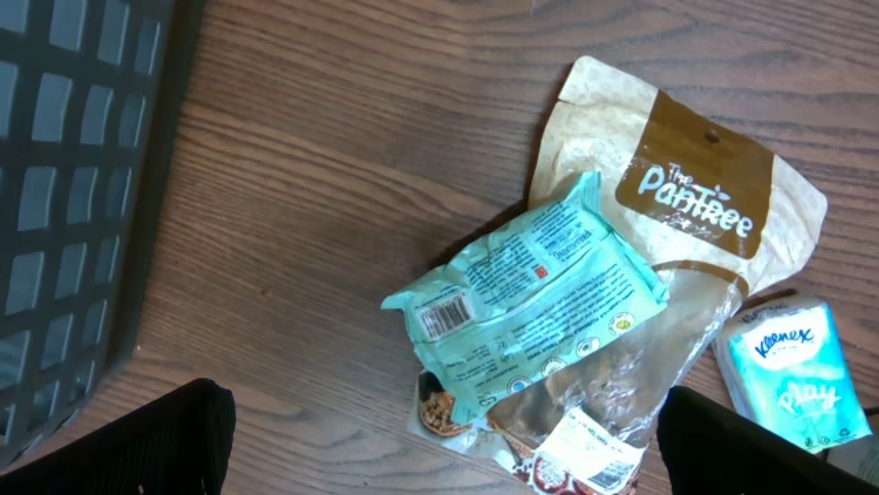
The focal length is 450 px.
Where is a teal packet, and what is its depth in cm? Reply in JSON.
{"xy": [547, 288], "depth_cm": 21.4}
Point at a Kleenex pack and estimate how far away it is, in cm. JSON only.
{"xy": [776, 344], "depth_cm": 22.1}
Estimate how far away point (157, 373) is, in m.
0.297
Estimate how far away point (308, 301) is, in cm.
27.7
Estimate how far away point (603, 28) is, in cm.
23.6
